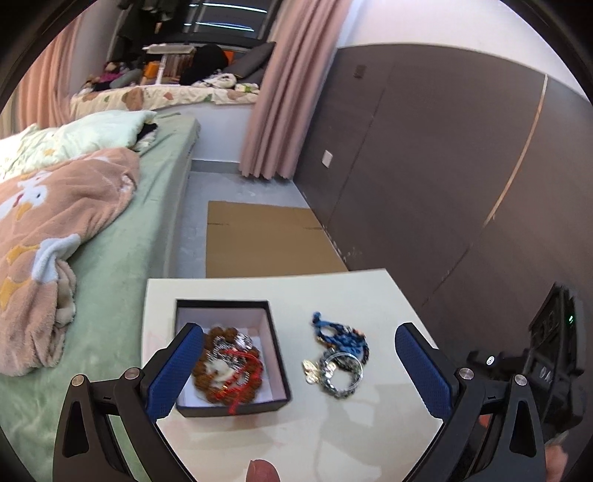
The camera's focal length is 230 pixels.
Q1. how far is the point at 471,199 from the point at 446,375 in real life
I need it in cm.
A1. Best guess: 72.6 cm.

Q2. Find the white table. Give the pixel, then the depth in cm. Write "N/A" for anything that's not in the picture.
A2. 356,297, 37.9 cm

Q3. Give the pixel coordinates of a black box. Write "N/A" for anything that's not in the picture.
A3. 276,356

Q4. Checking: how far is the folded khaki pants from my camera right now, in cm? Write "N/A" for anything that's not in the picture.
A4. N/A

